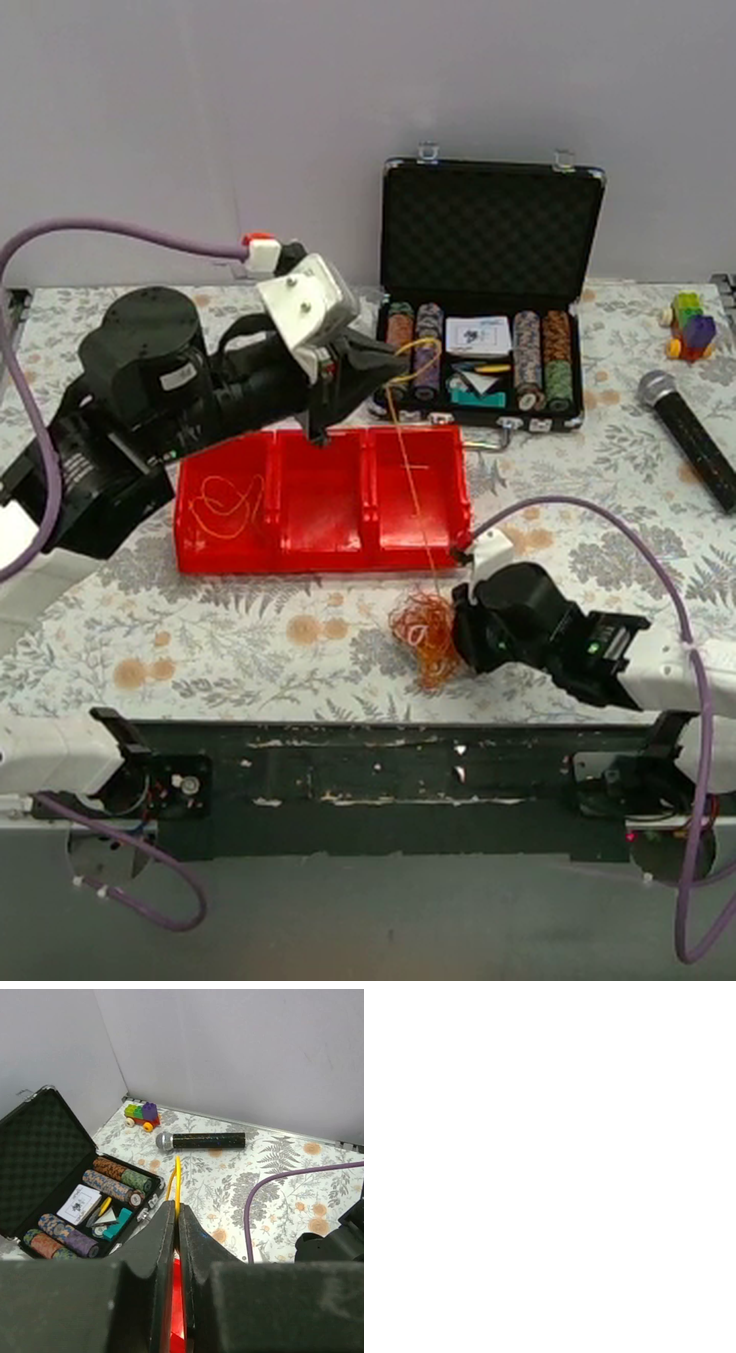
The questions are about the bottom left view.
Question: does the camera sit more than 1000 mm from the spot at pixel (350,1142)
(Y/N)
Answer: N.

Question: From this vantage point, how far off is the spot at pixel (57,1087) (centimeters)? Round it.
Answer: 74

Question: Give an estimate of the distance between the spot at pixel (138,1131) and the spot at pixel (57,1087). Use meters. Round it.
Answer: 0.24

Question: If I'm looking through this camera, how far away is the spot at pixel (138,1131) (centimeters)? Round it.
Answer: 87

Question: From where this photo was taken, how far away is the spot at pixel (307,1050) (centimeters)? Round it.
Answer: 64

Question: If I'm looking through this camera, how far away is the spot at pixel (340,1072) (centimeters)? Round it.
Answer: 64

